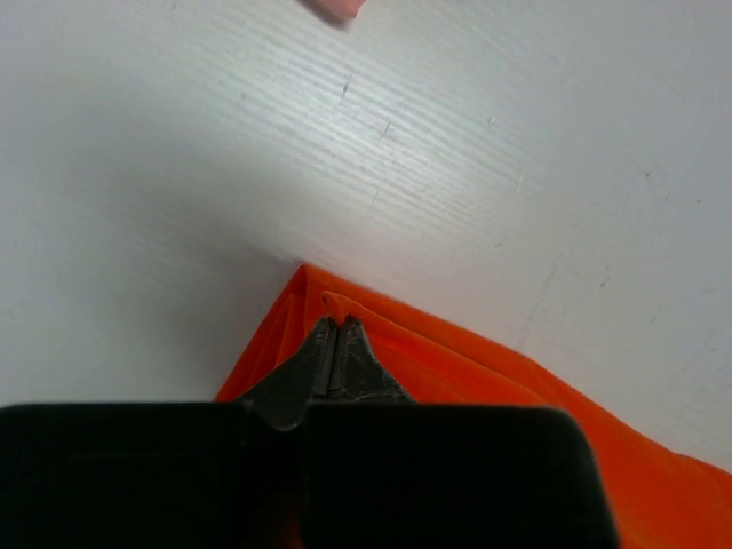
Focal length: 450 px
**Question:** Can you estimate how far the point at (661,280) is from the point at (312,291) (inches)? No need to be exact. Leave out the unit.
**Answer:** 8

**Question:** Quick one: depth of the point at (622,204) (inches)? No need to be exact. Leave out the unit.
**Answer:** 9

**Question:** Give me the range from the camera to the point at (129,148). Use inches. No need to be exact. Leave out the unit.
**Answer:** 7

